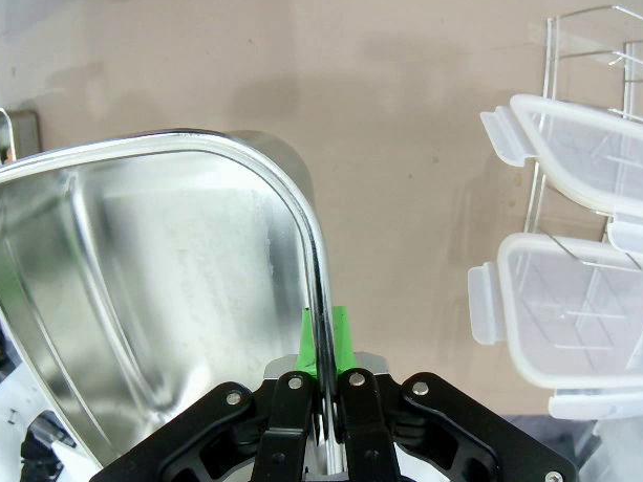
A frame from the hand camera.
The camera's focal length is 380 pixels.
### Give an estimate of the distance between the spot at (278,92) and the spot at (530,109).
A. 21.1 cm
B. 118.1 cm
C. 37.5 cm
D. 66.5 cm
A

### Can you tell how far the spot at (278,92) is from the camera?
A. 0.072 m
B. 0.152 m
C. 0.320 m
C

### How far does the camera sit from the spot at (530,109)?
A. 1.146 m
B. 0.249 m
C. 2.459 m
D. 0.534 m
B

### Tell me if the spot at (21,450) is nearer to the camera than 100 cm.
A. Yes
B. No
A

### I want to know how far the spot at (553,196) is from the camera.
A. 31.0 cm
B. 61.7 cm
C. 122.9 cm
A

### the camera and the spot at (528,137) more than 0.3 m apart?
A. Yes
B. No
B

